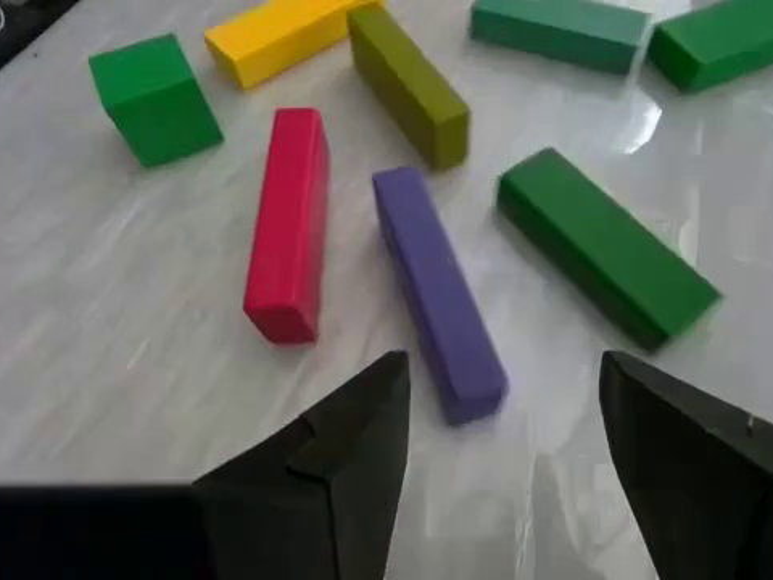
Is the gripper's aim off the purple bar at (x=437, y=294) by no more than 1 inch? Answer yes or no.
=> Yes
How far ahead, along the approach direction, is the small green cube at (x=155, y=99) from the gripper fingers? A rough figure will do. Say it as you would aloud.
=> Four inches
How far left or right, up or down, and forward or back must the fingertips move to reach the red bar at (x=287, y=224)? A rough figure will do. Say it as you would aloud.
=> Left two inches, up one inch, forward two inches
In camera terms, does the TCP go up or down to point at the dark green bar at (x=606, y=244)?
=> Up
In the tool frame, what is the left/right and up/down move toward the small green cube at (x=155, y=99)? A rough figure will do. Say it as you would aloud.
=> Left four inches, up two inches
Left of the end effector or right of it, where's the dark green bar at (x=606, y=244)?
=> Right
